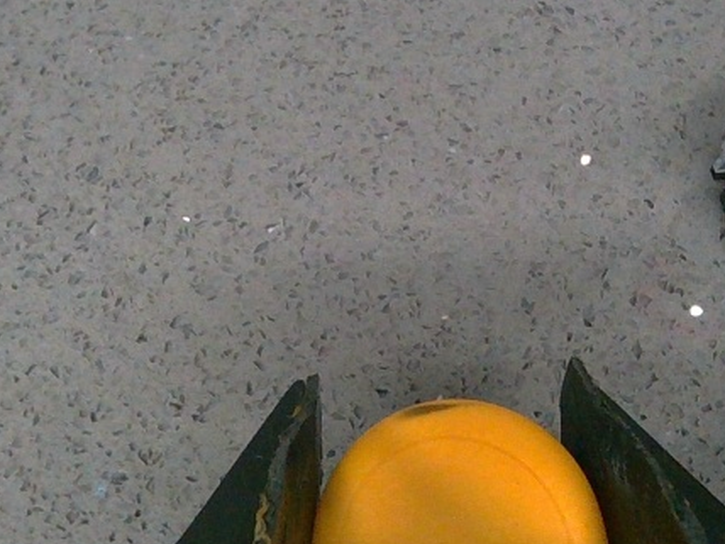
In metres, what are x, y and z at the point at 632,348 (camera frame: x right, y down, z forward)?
(0.067, 0.019, 0.168)

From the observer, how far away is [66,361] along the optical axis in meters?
0.175

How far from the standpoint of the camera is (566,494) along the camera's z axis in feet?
0.259

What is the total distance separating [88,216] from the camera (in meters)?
0.192

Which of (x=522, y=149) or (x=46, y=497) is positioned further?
(x=522, y=149)

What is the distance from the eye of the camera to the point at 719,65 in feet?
0.653

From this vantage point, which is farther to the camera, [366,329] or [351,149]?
[351,149]

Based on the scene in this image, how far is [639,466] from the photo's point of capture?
7.7cm

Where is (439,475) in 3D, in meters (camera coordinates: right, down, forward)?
(0.009, 0.024, 0.080)

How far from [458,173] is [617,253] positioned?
0.158 ft

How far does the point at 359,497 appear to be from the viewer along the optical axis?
80mm

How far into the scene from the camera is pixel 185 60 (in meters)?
0.213

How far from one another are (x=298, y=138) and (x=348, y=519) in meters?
0.138

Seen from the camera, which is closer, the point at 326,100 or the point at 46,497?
the point at 46,497

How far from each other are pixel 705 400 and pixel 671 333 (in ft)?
0.058

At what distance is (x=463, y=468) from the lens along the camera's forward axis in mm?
80

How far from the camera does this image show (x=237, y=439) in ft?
0.541

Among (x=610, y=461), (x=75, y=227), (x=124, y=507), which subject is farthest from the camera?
(x=75, y=227)

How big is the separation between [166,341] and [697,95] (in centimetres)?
16.6

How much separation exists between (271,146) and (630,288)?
0.107 metres

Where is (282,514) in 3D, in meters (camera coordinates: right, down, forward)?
(-0.008, 0.025, 0.072)

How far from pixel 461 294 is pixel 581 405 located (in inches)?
3.46

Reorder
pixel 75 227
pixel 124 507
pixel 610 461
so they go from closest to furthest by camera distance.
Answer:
pixel 610 461, pixel 124 507, pixel 75 227
